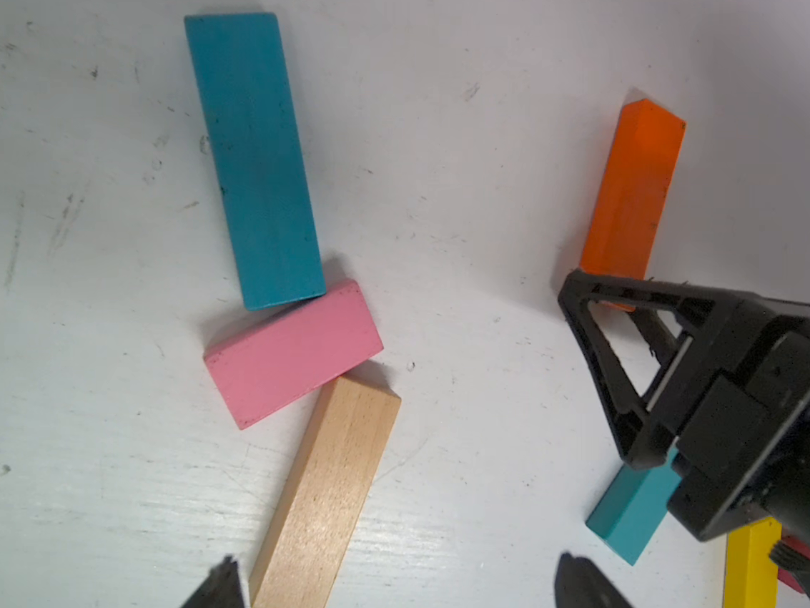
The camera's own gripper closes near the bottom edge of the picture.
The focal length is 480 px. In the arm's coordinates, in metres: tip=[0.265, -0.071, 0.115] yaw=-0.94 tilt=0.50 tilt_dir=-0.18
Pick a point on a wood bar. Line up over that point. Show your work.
Wood bar: pixel (325, 498)
Going straight down, the gripper lands at: (319, 422)
Gap right in the image ≈ 0.002 m
Gap up in the image ≈ -0.028 m
Image right, in the arm's axes = (cos(yaw), sin(yaw)) = (cos(-0.94), sin(-0.94)) = (0.590, -0.808)
Image up, in the arm's axes = (-sin(yaw), cos(yaw)) = (0.808, 0.590)
Move = gap right · image right + gap up · image up = 0.002 · (0.590, -0.808) + (-0.028) · (0.808, 0.590) = (-0.021, -0.018) m
Goal = tip + move = (0.265, -0.071) + (-0.021, -0.018) = (0.244, -0.089) m
Length of the move = √((-0.021)² + (-0.018)²) = 0.028 m
Lined up already (within 0.02 m)? 0.028 ≥ 0.02, so no
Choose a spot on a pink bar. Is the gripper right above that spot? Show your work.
Pink bar: pixel (295, 351)
Going straight down, the gripper lands at: (319, 422)
Gap right in the image ≈ -0.008 m
Gap up in the image ≈ 0.027 m
Image right, in the arm's axes = (cos(yaw), sin(yaw)) = (cos(-0.94), sin(-0.94)) = (0.590, -0.808)
Image up, in the arm's axes = (-sin(yaw), cos(yaw)) = (0.808, 0.590)
Move = gap right · image right + gap up · image up = -0.008 · (0.590, -0.808) + 0.027 · (0.808, 0.590) = (0.017, 0.022) m
Goal = tip + move = (0.265, -0.071) + (0.017, 0.022) = (0.282, -0.049) m
Length of the move = √(0.017² + 0.022²) = 0.028 m
Lined up (within 0.02 m)? 0.028 ≥ 0.02, so no
